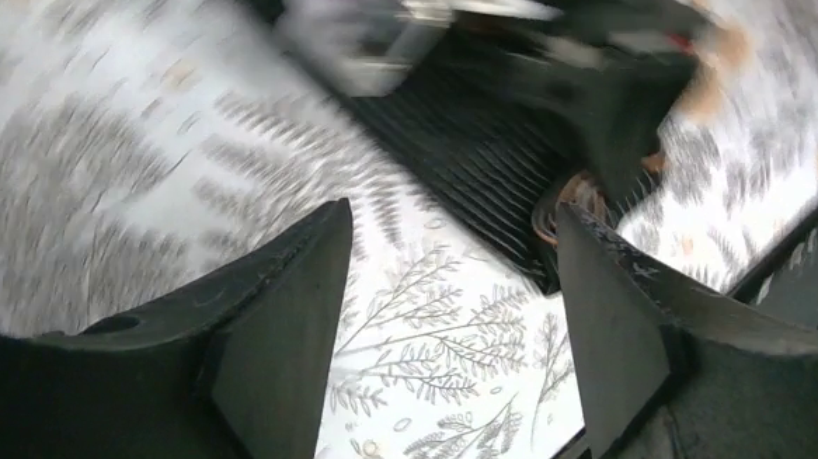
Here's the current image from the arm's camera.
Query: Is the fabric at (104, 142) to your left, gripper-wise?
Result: yes
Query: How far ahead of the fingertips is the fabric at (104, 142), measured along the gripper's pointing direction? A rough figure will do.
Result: 7 cm along the approach axis.
